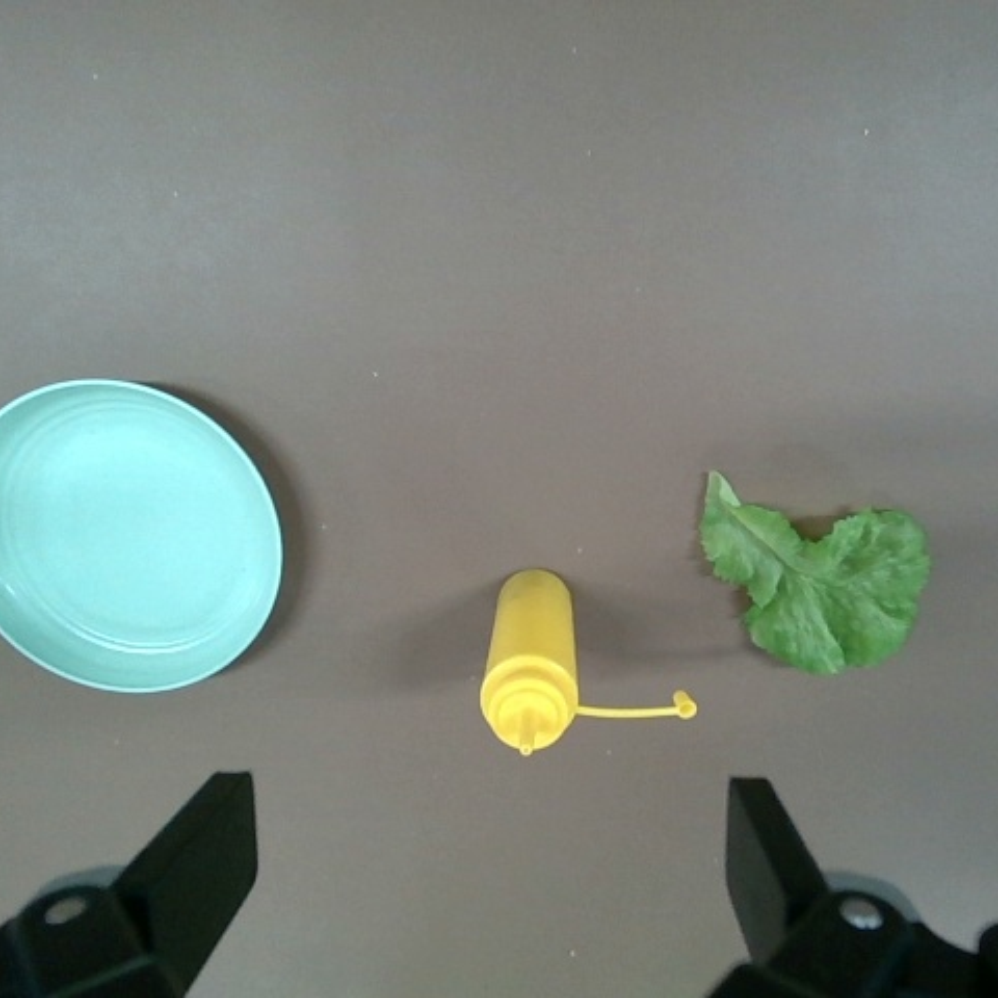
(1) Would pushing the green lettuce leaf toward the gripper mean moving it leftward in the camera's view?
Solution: yes
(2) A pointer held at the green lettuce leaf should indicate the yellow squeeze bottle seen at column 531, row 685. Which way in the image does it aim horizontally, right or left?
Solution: left
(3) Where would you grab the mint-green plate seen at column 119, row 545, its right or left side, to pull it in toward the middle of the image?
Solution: right
